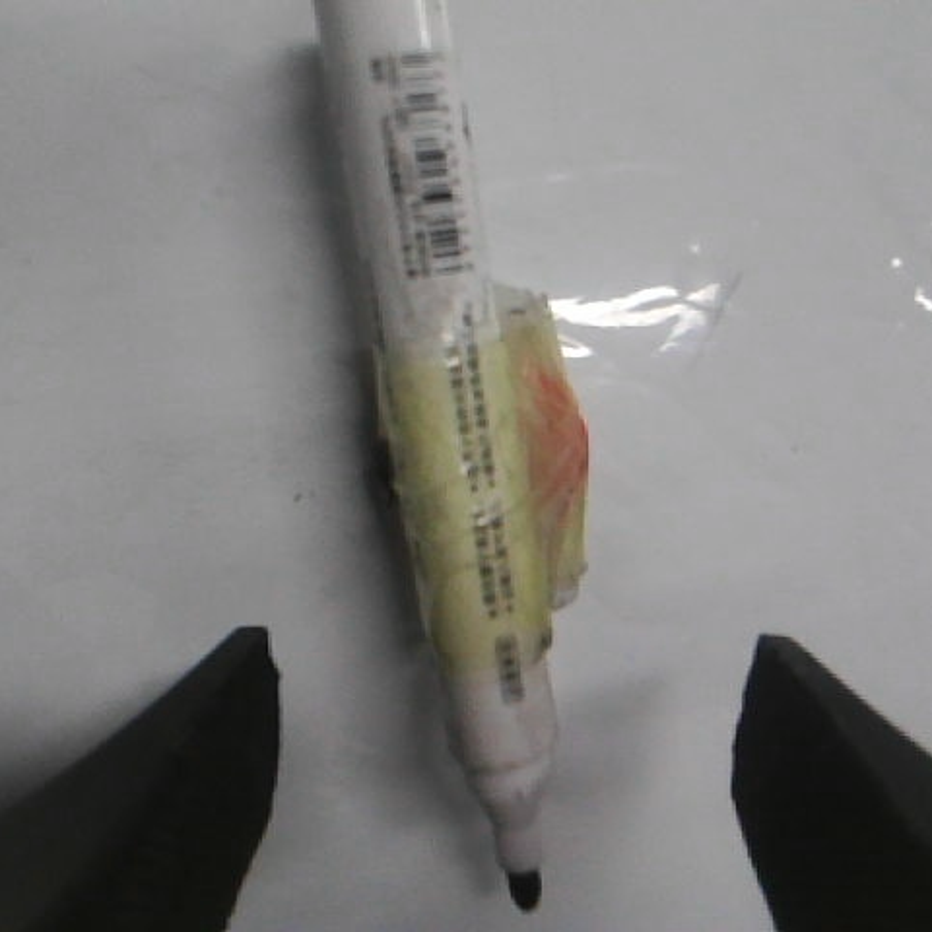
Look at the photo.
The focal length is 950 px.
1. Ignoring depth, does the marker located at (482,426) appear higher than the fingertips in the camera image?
Yes.
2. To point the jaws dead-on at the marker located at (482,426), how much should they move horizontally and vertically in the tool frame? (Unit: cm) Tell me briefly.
The gripper should go 0.3cm left and 3.0cm up.
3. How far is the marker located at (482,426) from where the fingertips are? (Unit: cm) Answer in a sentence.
From the fingertips, the distance to the marker located at (482,426) comes to 3.4cm.
